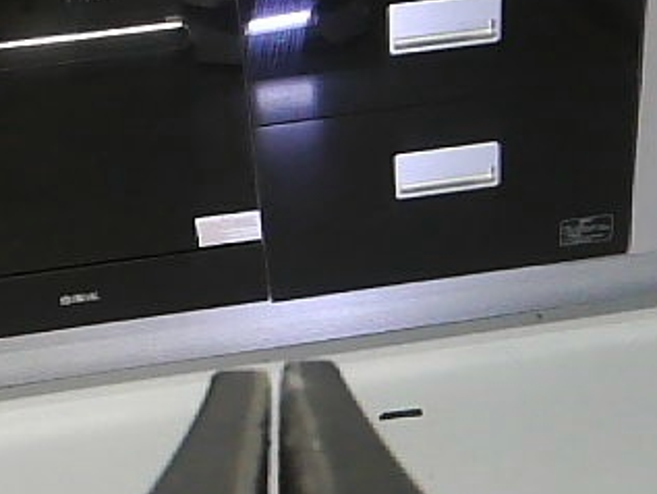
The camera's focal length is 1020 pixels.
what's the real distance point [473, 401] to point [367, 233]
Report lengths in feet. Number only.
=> 1.0
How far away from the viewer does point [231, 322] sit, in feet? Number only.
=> 5.5
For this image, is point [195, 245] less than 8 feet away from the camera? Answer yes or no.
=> Yes.
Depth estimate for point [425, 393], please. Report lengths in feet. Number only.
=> 5.3
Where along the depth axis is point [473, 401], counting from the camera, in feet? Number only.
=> 5.2
